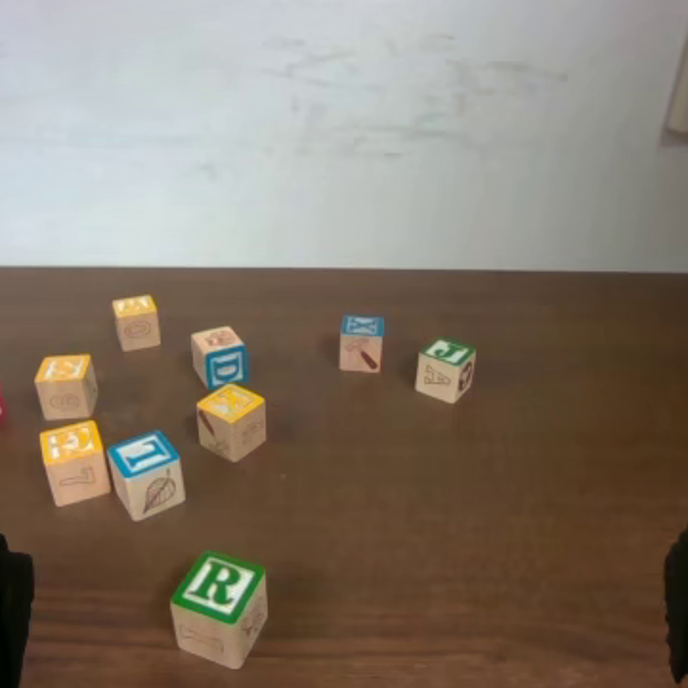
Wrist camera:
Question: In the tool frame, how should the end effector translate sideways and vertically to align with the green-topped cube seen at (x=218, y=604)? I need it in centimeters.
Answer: left by 4.0 centimeters, down by 12.9 centimeters

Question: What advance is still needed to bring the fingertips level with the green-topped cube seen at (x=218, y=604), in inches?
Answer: 4.4 inches

